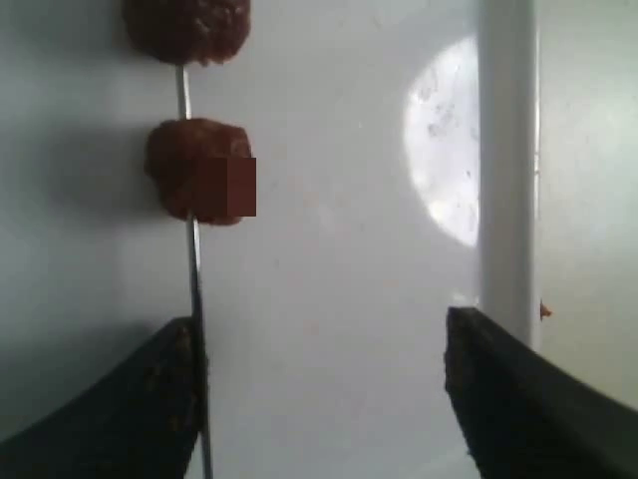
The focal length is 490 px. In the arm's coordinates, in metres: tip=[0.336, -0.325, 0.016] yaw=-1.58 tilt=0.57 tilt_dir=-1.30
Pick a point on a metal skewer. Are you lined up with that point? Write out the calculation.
Metal skewer: pixel (182, 74)
Going straight down, the gripper lands at: (279, 314)
Error right in the image ~ -0.023 m
Error up in the image ~ 0.065 m
Image right, in the arm's axes = (cos(yaw), sin(yaw)) = (cos(-1.58), sin(-1.58)) = (-0.009, -1.000)
Image up, in the arm's axes = (-sin(yaw), cos(yaw)) = (1.000, -0.009)
Move = error right * image right + error up * image up = -0.023 * (-0.009, -1.000) + 0.065 * (1.000, -0.009) = (0.065, 0.022) m
Goal = tip + move = (0.336, -0.325) + (0.065, 0.022) = (0.401, -0.303) m
Length of the move = sqrt(0.065**2 + 0.022**2) = 0.069 m
Lined up (within 0.02 m)? 0.069 >= 0.02, so no
